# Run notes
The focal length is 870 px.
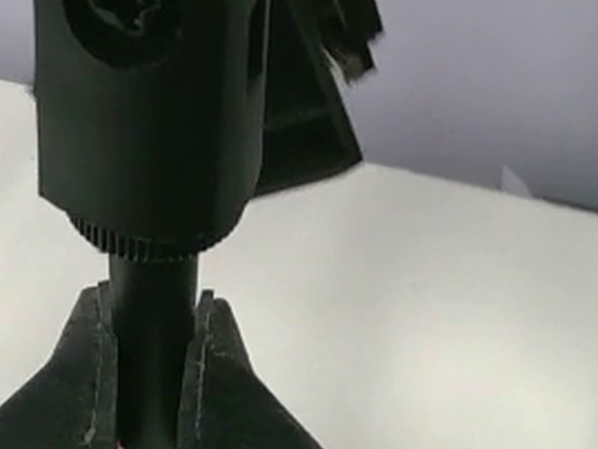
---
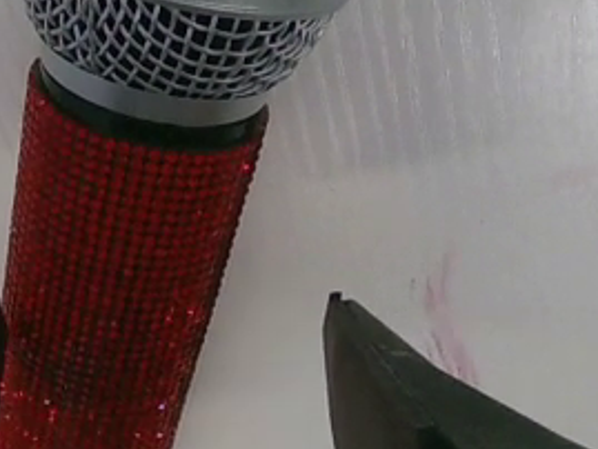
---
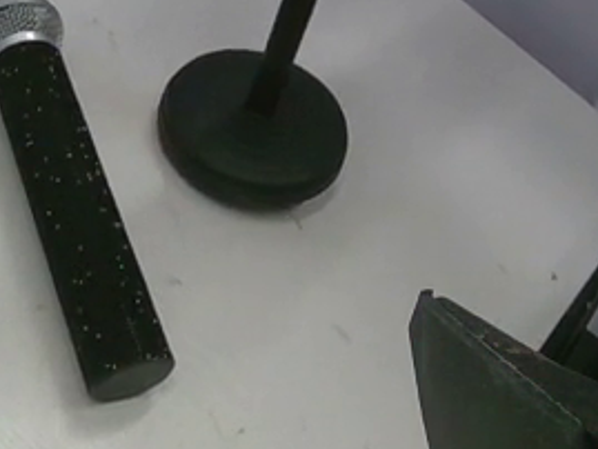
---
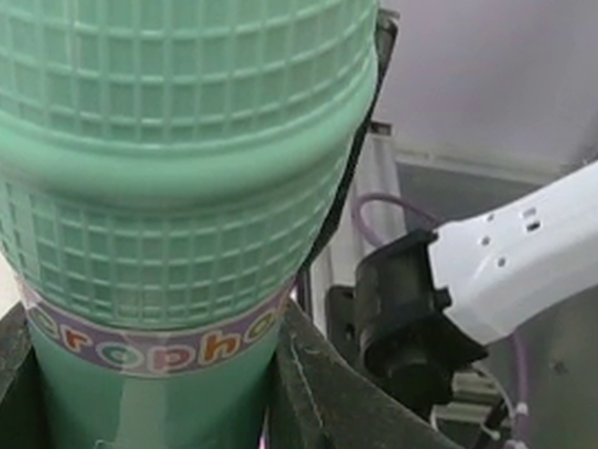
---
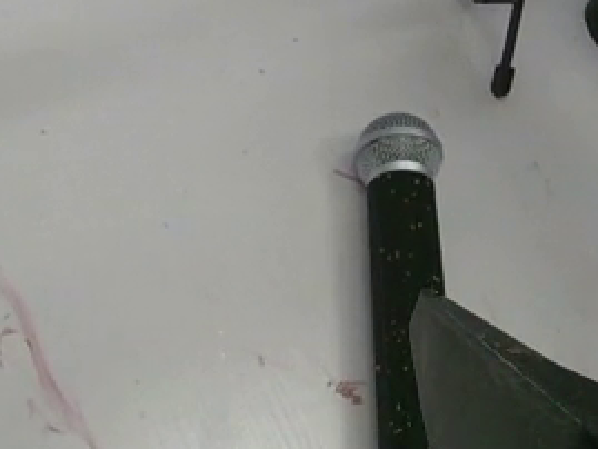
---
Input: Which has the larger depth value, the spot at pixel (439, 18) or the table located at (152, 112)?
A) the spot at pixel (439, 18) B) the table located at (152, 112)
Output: A
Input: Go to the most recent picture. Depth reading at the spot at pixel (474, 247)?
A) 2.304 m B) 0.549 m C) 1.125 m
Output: B
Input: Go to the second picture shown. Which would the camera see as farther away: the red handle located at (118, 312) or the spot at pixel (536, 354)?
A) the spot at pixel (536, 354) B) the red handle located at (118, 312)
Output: A
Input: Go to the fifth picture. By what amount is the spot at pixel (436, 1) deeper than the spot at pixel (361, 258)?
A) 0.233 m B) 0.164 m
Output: B
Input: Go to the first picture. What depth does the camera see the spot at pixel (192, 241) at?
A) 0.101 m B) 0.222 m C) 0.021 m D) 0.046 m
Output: A
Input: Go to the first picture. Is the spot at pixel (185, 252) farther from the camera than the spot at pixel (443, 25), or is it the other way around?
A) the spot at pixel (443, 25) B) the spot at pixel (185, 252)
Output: A
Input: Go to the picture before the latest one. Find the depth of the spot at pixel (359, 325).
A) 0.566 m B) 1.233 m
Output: A
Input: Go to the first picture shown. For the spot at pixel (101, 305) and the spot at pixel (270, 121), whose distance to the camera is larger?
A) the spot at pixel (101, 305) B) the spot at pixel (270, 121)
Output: B
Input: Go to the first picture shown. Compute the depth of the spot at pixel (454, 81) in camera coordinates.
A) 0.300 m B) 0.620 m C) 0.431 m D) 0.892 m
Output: B
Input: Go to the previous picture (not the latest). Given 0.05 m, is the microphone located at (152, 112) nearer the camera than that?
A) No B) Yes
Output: A
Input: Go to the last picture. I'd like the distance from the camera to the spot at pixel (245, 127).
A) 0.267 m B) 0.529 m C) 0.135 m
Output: B
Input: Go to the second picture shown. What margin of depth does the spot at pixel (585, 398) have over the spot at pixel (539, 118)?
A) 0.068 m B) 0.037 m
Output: B
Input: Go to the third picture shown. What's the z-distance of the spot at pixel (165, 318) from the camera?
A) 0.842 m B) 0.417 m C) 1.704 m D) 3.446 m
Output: B
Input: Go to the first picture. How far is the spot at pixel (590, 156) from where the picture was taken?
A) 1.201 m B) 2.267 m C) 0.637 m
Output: C
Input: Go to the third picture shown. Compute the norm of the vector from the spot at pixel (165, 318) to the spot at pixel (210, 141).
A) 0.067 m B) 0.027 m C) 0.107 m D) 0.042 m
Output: C
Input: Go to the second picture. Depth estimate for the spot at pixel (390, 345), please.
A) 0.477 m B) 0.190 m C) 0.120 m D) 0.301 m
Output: C
